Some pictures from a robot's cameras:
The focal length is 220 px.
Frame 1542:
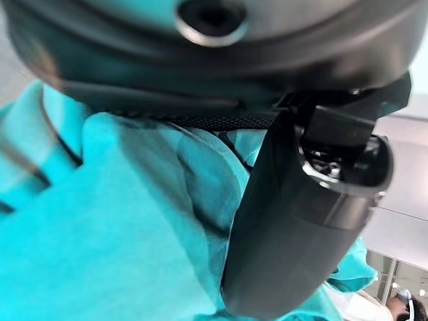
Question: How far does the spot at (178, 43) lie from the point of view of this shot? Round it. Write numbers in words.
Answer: Six centimetres

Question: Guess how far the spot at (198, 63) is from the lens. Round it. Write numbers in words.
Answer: Seven centimetres

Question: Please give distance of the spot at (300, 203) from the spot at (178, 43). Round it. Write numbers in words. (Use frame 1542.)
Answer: Six centimetres

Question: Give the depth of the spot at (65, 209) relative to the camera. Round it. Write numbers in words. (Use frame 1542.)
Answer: Nine centimetres

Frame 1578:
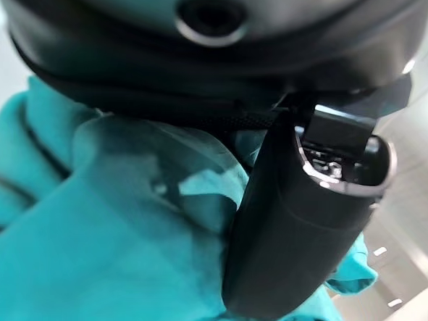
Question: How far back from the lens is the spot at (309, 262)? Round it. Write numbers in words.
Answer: Eight centimetres

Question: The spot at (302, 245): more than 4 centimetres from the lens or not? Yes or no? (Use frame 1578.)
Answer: Yes

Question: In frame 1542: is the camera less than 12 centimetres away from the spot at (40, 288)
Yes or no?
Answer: Yes

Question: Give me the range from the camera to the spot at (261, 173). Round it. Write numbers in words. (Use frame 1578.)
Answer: Eight centimetres

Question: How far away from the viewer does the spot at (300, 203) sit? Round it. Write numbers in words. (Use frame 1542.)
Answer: Seven centimetres

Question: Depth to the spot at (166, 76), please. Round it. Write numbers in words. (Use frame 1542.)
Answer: Seven centimetres

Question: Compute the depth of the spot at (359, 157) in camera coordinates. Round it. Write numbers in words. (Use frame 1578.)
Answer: Eight centimetres

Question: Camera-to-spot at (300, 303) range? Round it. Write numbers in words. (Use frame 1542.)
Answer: Nine centimetres

